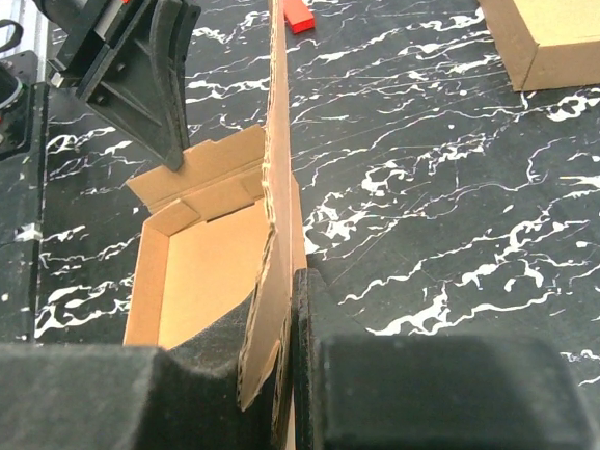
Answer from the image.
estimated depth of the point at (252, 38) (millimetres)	517
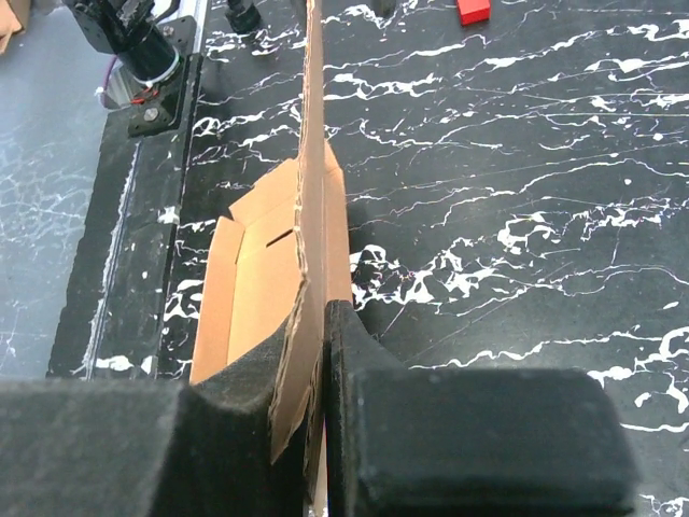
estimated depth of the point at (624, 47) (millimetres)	380
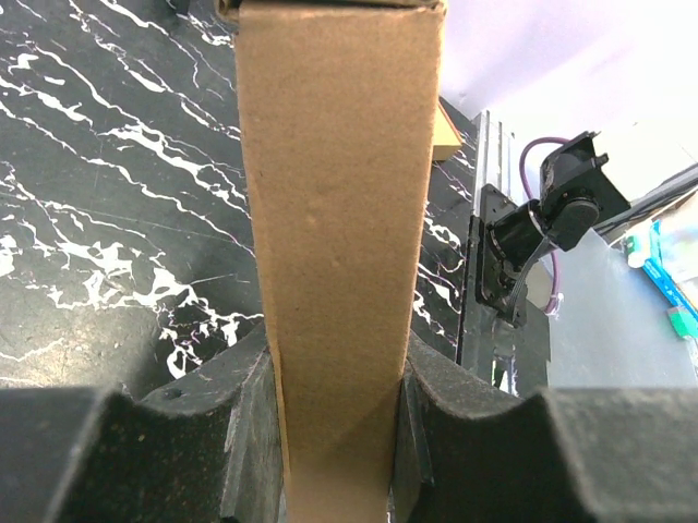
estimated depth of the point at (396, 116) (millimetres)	66
